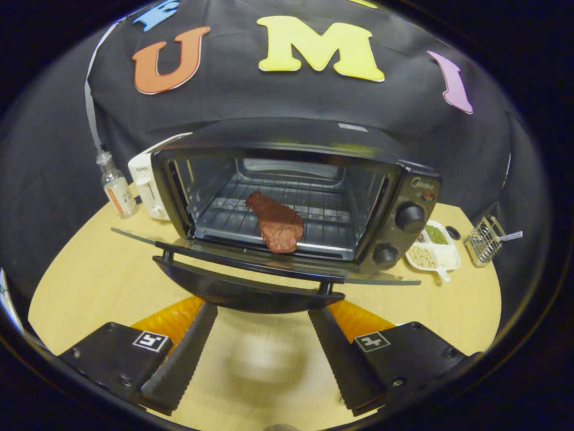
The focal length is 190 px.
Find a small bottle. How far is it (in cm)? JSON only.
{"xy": [118, 191], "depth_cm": 36.2}
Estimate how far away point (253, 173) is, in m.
0.442
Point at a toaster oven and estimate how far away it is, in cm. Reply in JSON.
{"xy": [296, 197], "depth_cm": 36.7}
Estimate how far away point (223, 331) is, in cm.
20.0
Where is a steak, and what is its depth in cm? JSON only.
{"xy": [276, 222], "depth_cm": 26.3}
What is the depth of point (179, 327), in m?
0.085
